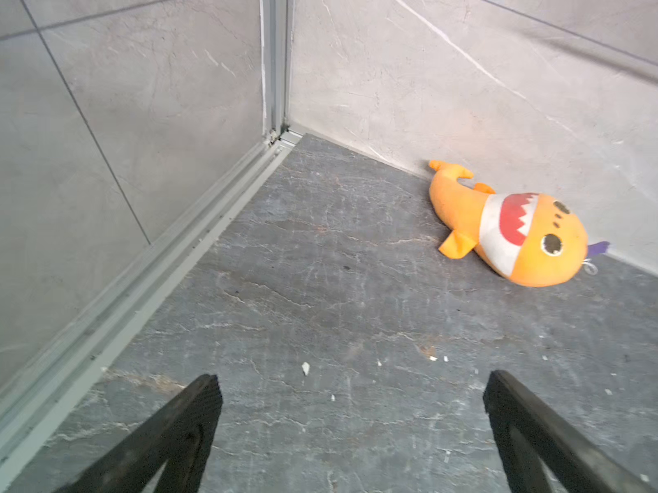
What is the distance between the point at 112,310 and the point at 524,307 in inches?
18.01

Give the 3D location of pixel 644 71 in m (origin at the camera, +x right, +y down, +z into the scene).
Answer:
(0.357, -0.185, 0.275)

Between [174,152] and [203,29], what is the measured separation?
0.411 feet

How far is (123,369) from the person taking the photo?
24.4 centimetres

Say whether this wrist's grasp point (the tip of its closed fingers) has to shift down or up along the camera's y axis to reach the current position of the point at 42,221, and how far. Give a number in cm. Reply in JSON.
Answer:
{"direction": "up", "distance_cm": 6.6}

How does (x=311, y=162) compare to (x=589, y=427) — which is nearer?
(x=589, y=427)

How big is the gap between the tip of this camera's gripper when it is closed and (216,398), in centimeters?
4.6

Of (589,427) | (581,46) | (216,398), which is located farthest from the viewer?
(581,46)

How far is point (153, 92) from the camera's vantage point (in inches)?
10.77

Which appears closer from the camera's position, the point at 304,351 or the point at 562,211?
the point at 304,351

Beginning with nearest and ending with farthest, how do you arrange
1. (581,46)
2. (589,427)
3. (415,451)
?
(415,451) < (589,427) < (581,46)

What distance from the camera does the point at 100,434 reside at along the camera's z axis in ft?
0.721

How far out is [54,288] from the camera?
27.0 cm

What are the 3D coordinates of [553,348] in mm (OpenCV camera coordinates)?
(261, 111, 304)

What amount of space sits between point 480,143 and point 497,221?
14.1 centimetres

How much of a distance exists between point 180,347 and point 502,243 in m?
0.349

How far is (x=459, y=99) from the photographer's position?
364mm

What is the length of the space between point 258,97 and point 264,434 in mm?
401

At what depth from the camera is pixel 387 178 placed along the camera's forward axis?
0.433 m

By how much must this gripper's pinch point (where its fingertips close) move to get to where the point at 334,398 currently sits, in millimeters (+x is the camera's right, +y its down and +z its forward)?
(-2, 79, 152)

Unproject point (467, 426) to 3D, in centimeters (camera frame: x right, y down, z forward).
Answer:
(12.8, 15.4, 24.9)

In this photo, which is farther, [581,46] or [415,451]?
[581,46]

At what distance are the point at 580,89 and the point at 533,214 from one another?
166mm

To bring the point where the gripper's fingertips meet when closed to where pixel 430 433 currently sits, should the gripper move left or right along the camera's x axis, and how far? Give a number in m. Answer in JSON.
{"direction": "right", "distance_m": 0.082}

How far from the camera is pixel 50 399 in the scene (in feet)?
0.778

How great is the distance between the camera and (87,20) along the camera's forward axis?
0.680 feet

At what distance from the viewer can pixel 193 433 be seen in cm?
8.7
